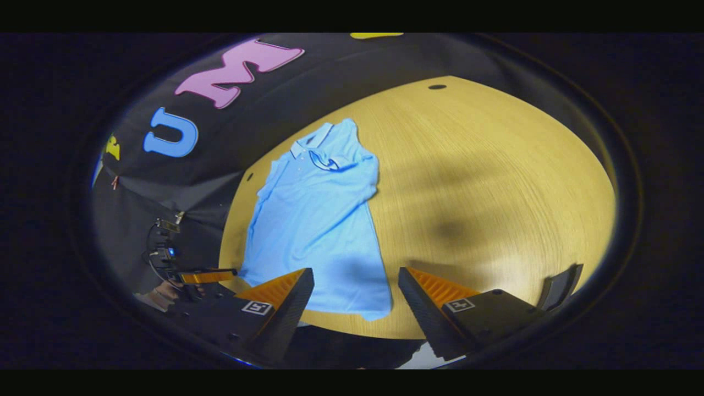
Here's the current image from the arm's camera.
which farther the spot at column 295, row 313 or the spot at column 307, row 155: the spot at column 307, row 155
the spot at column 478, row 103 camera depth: 22.6 centimetres
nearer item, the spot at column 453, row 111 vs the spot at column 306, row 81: the spot at column 453, row 111
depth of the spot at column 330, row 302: 22.0 centimetres
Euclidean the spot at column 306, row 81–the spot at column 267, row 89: 13.0 centimetres
